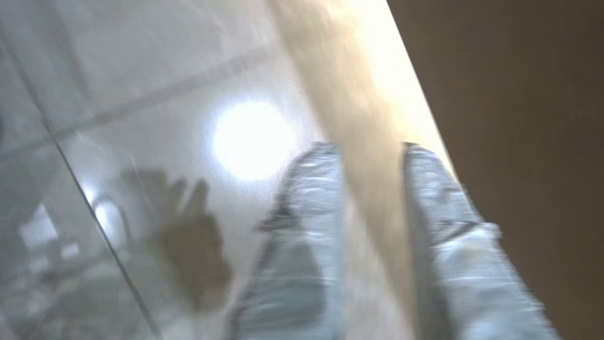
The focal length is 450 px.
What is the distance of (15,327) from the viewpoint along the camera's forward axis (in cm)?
57.8

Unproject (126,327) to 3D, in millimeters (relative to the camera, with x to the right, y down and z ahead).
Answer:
(-230, 208, 604)

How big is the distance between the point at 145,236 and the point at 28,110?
0.20 m

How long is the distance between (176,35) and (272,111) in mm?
152

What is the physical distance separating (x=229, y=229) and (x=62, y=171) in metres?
0.21

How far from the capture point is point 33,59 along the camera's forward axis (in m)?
0.56

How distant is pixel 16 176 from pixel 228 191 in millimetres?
249

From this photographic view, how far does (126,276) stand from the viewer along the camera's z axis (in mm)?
595

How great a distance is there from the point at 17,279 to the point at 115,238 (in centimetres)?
12.3

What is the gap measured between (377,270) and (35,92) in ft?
1.65

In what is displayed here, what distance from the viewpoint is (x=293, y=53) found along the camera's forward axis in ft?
2.01

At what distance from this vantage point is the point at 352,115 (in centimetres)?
63.3

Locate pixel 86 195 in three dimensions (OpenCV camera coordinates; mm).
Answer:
(-265, 32, 576)

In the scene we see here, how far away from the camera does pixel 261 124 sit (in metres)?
0.61

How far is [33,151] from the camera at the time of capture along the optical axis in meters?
0.56

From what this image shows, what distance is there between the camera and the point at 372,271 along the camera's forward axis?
2.170ft

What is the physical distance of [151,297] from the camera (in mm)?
603

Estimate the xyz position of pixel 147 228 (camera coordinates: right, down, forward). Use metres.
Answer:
(-0.198, 0.075, 0.592)
